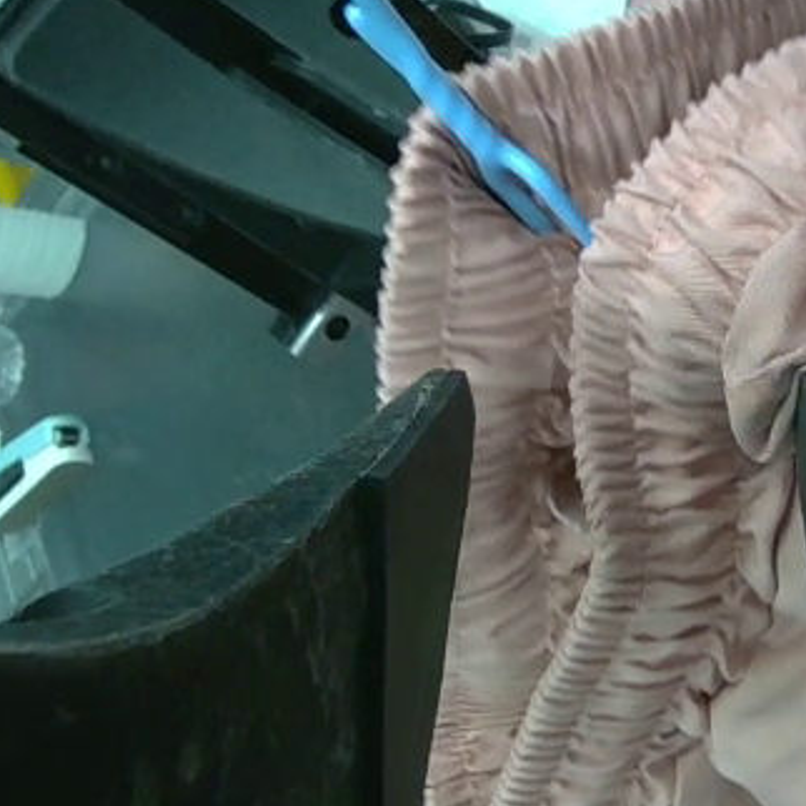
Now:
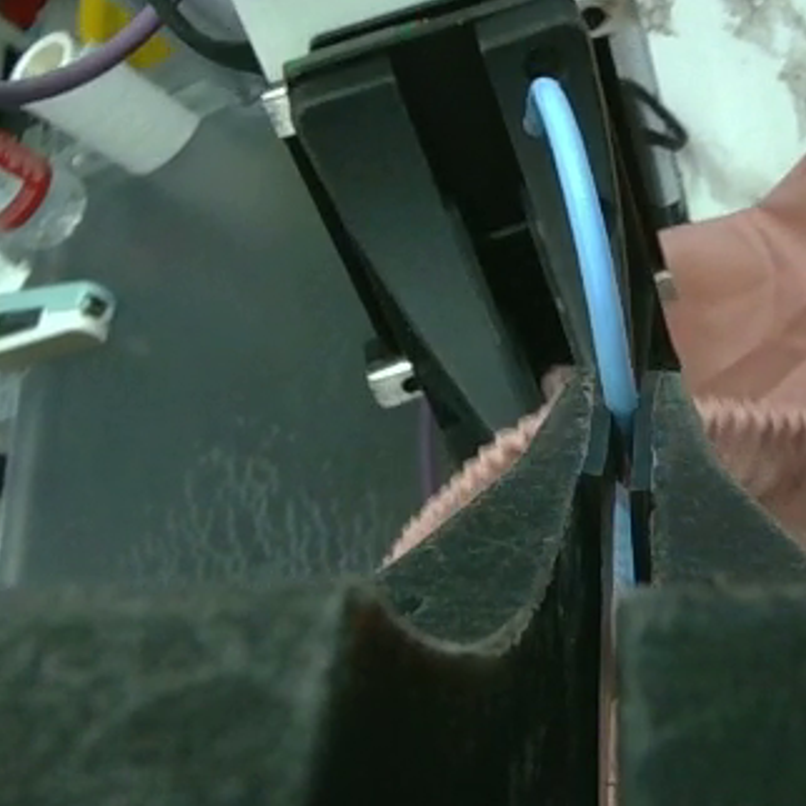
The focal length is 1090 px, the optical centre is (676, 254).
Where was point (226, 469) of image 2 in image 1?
hidden
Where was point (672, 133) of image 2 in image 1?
[499, 30]
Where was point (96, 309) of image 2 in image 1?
[70, 437]
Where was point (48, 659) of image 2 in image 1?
on the gripper
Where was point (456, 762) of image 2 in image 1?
on the gripper
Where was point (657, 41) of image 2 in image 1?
out of view
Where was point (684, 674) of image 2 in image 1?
on the gripper
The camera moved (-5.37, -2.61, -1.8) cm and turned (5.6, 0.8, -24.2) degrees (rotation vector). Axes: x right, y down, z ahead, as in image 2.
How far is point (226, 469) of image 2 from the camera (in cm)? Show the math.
Match in image 1: hidden, so can't triangulate
Depth ≈ 64.2 cm
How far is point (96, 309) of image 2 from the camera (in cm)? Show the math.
Match in image 1: (70, 437)
Lens distortion: small
With the camera's turn undone = (70, 437) rotated by (-5.6, -0.8, 24.2) degrees = (0, 272)
Shift in x = 0 - 96 = -96 px
Pixels from centre = 0 - 676 = -676 px
Depth = (focal length × move right - pixels from centre × move ahead) / shift = (1090 × (-5.37) - (-676) × (-1.8)) / (-96) = (-5853.3 - 1216.8) / (-96) = -7070.1 / (-96) = 73.6 cm
